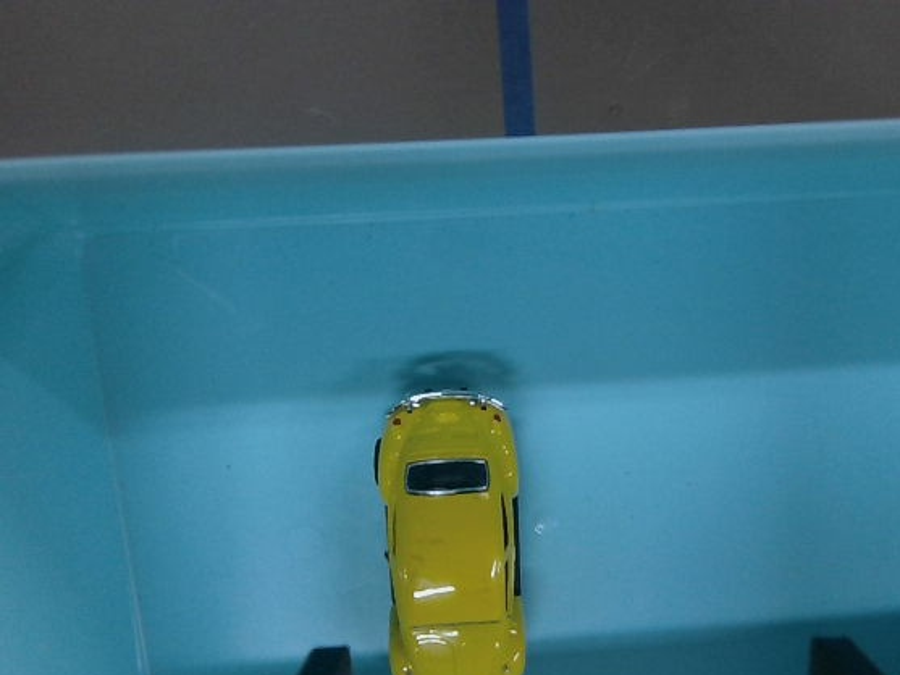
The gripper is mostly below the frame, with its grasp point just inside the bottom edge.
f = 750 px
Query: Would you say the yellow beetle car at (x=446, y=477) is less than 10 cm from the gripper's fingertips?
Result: Yep.
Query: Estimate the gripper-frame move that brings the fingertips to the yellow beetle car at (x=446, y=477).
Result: Left by 3.5 cm, then up by 2.6 cm, then forward by 6.7 cm.
